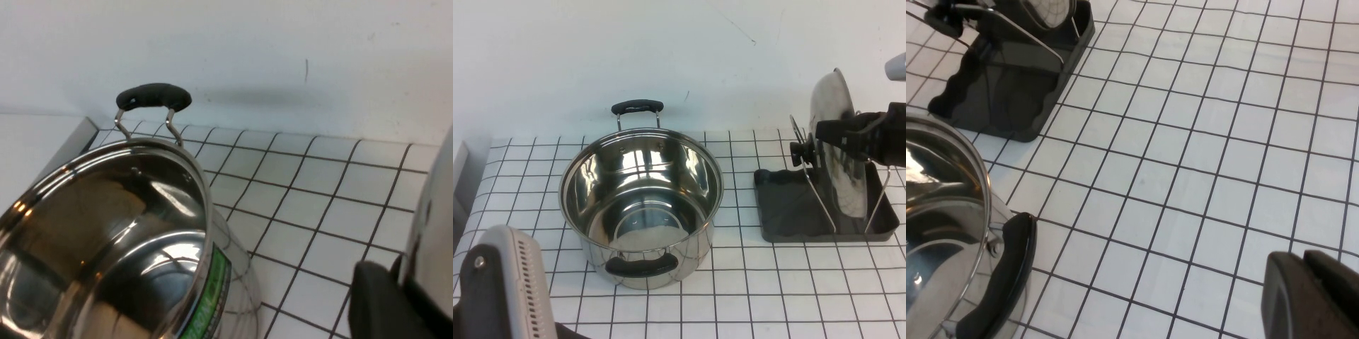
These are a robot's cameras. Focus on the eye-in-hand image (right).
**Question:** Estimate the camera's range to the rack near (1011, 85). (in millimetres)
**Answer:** around 554 millimetres

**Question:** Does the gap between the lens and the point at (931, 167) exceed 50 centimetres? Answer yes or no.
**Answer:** no

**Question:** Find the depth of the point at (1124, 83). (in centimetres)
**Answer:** around 52.3 centimetres

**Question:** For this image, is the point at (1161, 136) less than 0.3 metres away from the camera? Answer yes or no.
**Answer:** no

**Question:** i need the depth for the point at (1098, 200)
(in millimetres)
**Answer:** around 440 millimetres

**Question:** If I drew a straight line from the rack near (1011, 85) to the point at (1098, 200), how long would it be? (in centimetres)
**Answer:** around 21.8 centimetres

